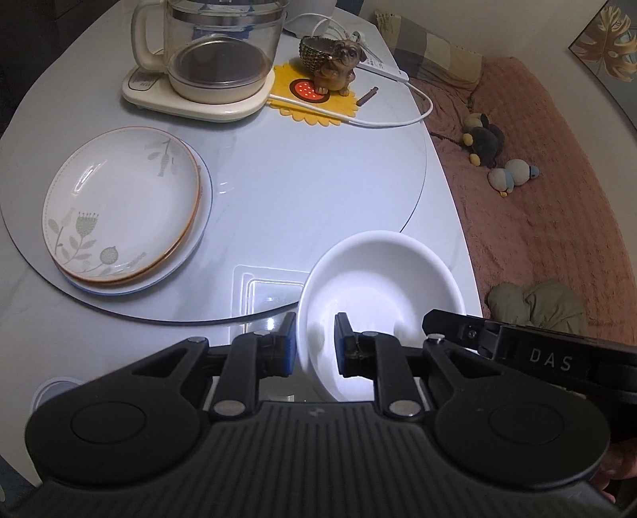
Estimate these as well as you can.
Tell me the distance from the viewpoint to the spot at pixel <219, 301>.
That's 29.5 centimeters.
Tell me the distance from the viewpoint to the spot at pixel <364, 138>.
That's 46.5 centimeters.
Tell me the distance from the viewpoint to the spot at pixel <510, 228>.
That's 114.5 centimeters.
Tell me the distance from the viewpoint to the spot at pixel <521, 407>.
That's 5.1 centimeters.
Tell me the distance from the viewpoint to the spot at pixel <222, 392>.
That's 6.7 centimeters.
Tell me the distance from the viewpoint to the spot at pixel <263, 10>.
That's 25.2 centimeters.
